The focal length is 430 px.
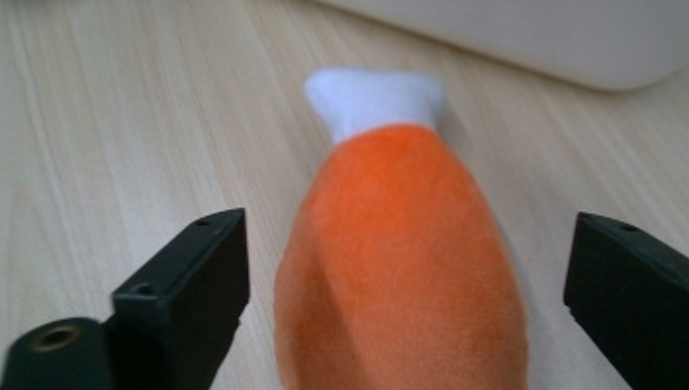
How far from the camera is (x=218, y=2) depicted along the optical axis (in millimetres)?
218

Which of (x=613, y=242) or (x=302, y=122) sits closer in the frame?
(x=613, y=242)

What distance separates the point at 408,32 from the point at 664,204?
13.5cm

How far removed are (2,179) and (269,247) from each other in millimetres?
120

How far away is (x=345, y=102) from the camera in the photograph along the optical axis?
0.155 meters

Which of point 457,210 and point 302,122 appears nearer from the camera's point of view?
point 457,210

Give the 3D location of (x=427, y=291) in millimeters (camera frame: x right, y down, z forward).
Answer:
(22, 25, 112)

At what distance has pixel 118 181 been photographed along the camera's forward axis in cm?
18.3

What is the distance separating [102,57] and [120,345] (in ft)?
0.615

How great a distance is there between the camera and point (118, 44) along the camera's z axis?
0.212 m

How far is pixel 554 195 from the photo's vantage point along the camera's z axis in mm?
170

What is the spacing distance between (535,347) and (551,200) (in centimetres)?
5.9

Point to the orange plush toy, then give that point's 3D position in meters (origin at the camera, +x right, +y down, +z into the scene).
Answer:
(402,291), at (0.015, 0.025, 0.112)

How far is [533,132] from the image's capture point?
181 millimetres

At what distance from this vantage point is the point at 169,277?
0.225ft

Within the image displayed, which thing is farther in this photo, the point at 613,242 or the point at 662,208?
the point at 662,208

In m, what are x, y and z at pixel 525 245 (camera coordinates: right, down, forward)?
(0.071, 0.020, 0.162)

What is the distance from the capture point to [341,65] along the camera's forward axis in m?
0.199
